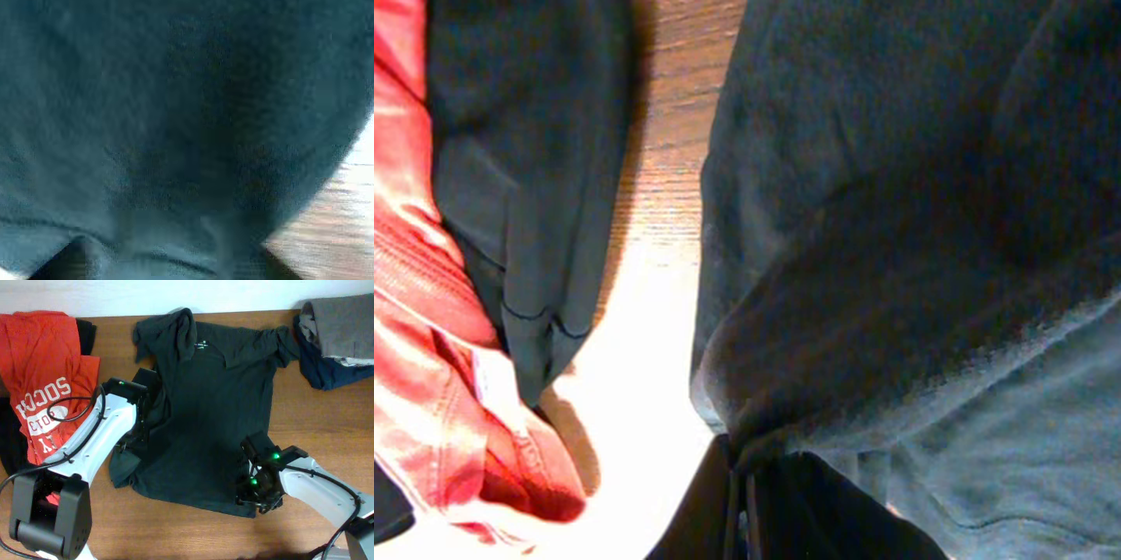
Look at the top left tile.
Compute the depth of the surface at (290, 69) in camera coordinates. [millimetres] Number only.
63
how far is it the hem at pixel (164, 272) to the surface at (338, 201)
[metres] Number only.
0.055
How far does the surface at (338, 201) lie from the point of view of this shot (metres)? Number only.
0.083
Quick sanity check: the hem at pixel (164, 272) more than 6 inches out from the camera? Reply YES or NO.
NO
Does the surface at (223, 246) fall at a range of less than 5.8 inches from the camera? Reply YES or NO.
YES
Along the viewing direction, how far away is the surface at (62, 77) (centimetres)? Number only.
7.2
